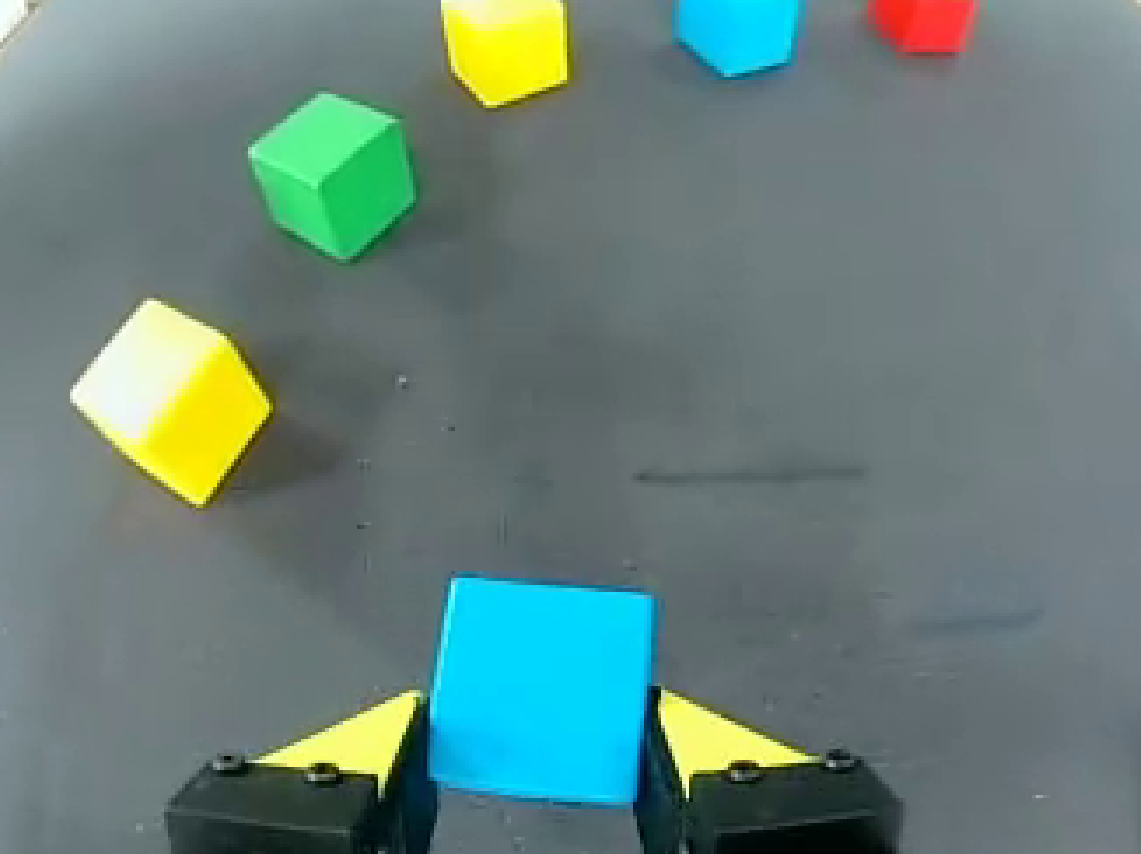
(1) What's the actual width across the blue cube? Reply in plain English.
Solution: Around 30 mm across.
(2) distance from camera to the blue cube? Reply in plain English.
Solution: 99 mm, roughly.
